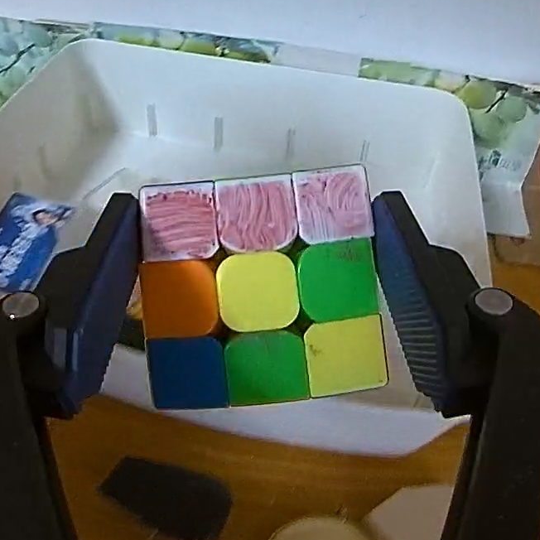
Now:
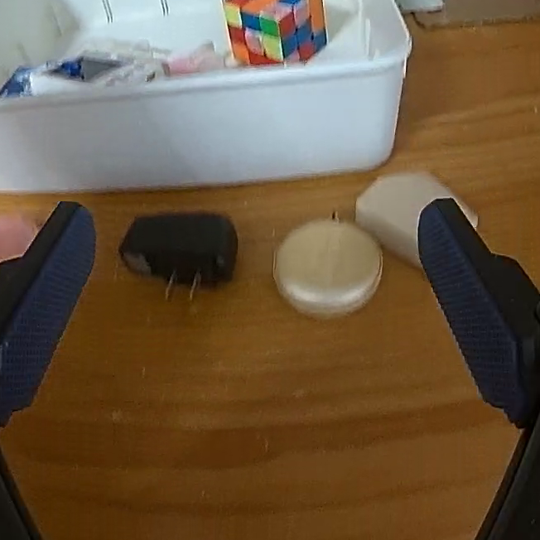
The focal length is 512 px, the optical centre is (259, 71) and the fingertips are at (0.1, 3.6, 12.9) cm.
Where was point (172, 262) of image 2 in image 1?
[155, 526]
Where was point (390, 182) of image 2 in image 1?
[411, 497]
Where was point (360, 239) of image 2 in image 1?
out of view
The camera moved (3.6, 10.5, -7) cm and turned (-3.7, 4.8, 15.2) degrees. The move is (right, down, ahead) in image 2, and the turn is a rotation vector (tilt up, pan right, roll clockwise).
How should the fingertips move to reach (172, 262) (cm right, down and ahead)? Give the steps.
Match in image 1: (155, 526)
Lens distortion: too large to triangulate
Depth by eye ~ 23.8 cm
Right of the camera ~ -4.3 cm
Down from the camera ~ 9.4 cm
From the fingertips = (right, down, depth) - fingertips = (-4.3, 9.4, 23.8) - (0.1, 3.6, 12.9) = (-4.4, 5.8, 10.9) cm
Is that point where the fingertips would close? no
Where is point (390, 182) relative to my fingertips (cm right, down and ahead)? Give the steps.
Match in image 1: (411, 497)
Lens distortion: too large to triangulate
Depth by eye ~ 25.7 cm
Right of the camera ~ 6.9 cm
Down from the camera ~ 5.8 cm
From the fingertips = (right, down, depth) - fingertips = (6.9, 5.8, 25.7) - (0.1, 3.6, 12.9) = (6.8, 2.2, 12.8) cm
Is that point where the fingertips would close? no
